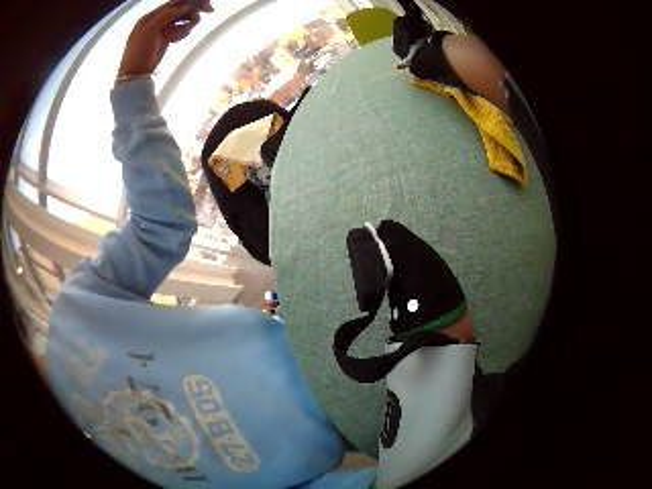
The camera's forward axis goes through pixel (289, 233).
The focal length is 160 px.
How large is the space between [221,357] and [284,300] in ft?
0.376

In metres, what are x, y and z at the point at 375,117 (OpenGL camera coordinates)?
(0.114, 0.154, -0.159)

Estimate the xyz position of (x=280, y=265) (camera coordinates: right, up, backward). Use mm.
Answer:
(-12, -44, -215)

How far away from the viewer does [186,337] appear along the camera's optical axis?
0.166m

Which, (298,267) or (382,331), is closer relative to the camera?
(382,331)

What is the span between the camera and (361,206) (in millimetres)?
156

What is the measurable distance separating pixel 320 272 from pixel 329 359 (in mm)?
100

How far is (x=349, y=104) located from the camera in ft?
0.621

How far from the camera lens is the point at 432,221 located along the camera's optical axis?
106 millimetres

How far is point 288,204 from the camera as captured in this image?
230 millimetres

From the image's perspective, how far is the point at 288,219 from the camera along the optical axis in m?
0.224

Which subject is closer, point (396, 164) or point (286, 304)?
point (396, 164)

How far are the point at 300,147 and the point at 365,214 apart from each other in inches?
6.35

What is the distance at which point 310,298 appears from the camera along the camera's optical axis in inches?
6.77

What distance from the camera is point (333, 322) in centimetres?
14.7

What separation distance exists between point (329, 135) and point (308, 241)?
0.519 feet

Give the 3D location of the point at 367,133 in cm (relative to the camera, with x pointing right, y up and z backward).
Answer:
(9.9, 12.7, -16.4)

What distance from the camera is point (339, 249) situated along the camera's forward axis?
0.163 metres

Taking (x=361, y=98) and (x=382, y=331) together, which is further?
(x=361, y=98)

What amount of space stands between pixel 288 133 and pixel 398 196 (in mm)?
235

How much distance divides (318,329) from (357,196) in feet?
0.497
